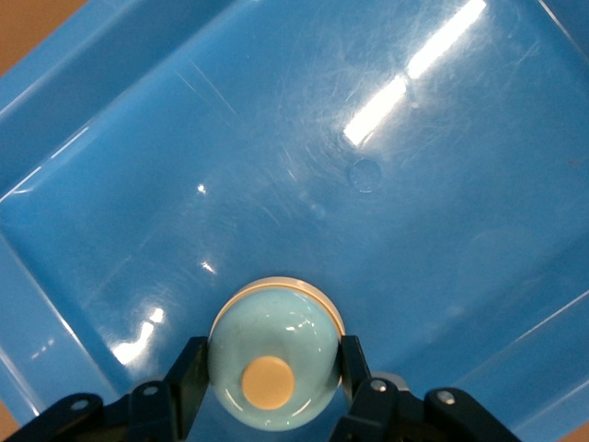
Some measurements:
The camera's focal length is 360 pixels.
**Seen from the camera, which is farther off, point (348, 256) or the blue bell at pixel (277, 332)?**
point (348, 256)

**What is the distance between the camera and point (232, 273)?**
0.182 m

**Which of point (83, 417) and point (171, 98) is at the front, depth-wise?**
point (83, 417)

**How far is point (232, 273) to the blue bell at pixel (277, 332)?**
0.054 m

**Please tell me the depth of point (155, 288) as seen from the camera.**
0.185 m

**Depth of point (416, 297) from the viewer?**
0.176 m

